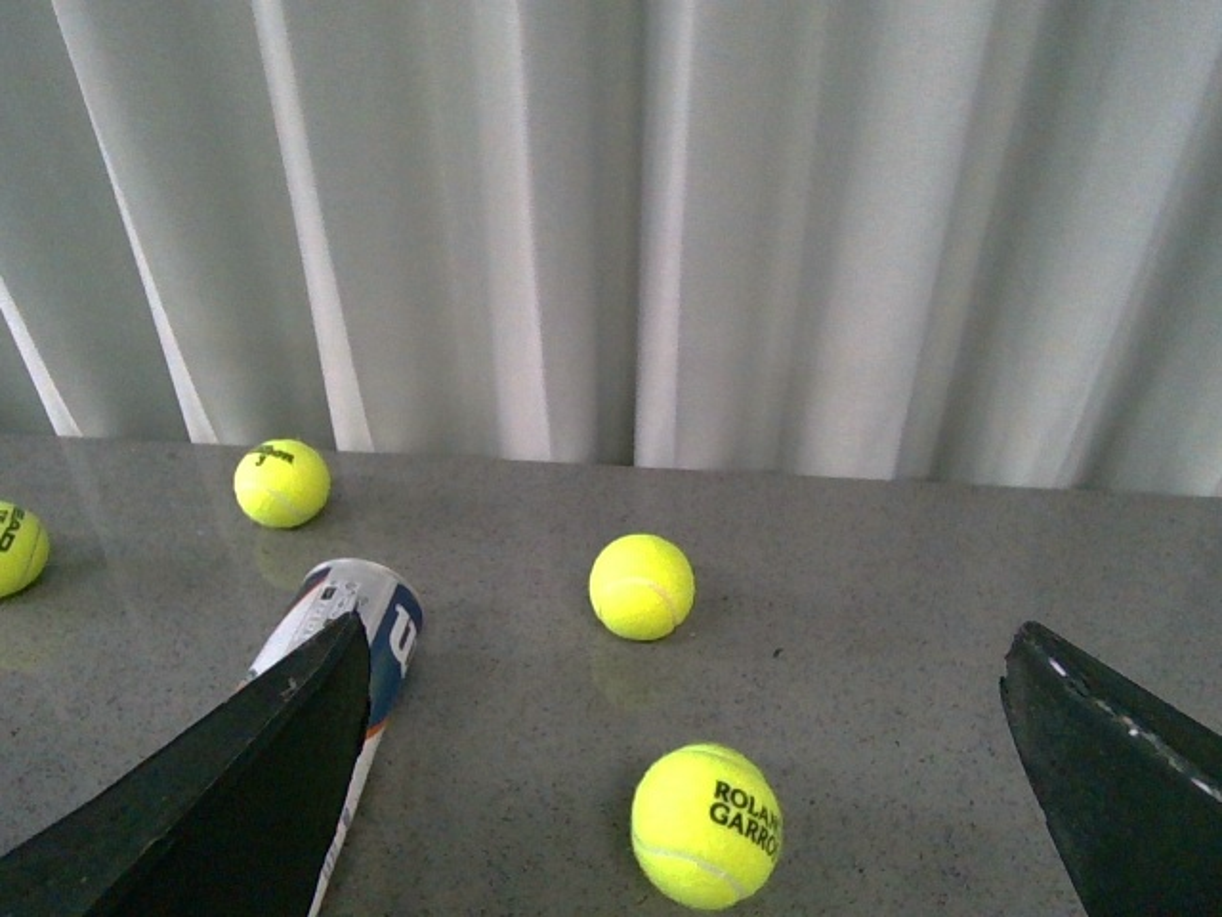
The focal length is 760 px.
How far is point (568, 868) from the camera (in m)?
0.363
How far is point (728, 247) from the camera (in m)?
0.588
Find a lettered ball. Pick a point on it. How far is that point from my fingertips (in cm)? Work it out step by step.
Where the fingertips would meet: pixel (671, 638), depth ≈ 10.0 cm
Lettered ball: pixel (281, 478), depth ≈ 56.9 cm
Ahead = object depth - fingertip depth = 56.9 - 10.0 = 46.9 cm
Right of the fingertips ≈ -25.6 cm
Down from the fingertips ≈ -1.4 cm
Total distance = √(ahead² + right² + down²) = √(46.9² + (-25.6)² + (-1.4)²) = 53.5 cm
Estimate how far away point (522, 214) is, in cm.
57.4
